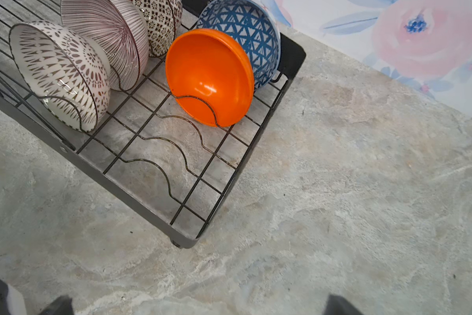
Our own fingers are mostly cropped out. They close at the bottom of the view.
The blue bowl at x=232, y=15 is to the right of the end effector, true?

yes

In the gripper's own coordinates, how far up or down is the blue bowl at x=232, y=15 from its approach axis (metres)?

Move 0.089 metres up.

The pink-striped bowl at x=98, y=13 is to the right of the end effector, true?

no

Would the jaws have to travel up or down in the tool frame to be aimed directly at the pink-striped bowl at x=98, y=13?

It's up in the gripper's frame.

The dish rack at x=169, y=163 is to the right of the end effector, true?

no

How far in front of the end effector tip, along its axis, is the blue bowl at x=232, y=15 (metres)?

The blue bowl at x=232, y=15: 0.287 metres.

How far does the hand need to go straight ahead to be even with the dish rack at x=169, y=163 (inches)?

The dish rack at x=169, y=163: 9.1 inches.

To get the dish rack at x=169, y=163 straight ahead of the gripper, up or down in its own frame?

It's down in the gripper's frame.

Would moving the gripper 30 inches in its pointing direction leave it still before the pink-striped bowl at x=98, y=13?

no

